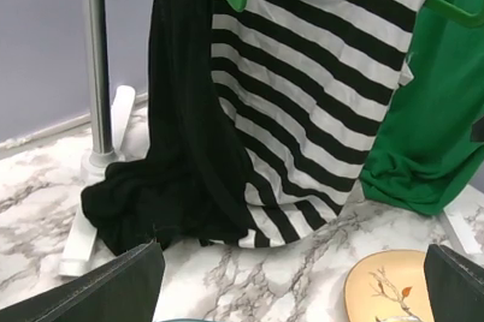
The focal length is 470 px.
> Would the fingertips overshoot the level of the fabric located at [179, 191] were the gripper moved 7 inches forward along its axis? Reply YES or NO.
NO
> To bring the black-and-white striped garment located at [311, 67] to the fabric located at [179, 191], is the motion to the right or to the left in the image?
left
> is the fabric located at [179, 191] down or up from the black-and-white striped garment located at [311, 67] in the frame
down
